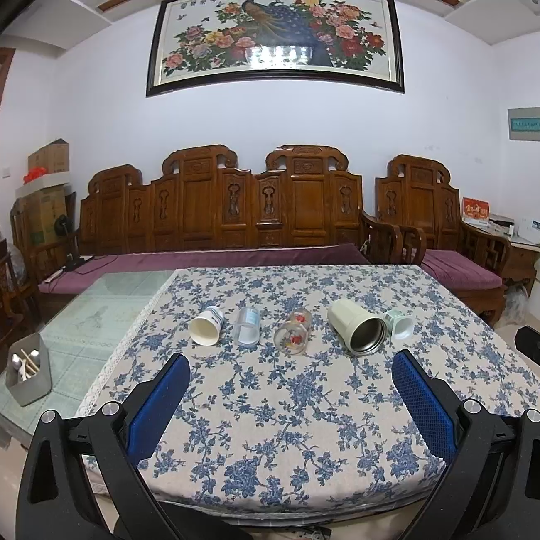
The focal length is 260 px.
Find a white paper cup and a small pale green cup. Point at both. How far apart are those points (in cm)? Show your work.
White paper cup: pixel (206, 326), depth: about 52.0 cm
Small pale green cup: pixel (399, 324), depth: about 53.7 cm
Difference in the image plane: about 42.6 cm
Depth difference = 53.7 - 52.0 = 1.7 cm
Distance = sqrt(difference in the image plane^2 + depth difference^2) = sqrt(42.6^2 + 1.7^2) = 42.6 cm
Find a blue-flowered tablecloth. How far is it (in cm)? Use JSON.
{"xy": [292, 407], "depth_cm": 38.8}
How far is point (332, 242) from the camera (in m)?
1.590
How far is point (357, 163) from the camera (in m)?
1.518
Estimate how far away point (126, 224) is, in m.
1.501
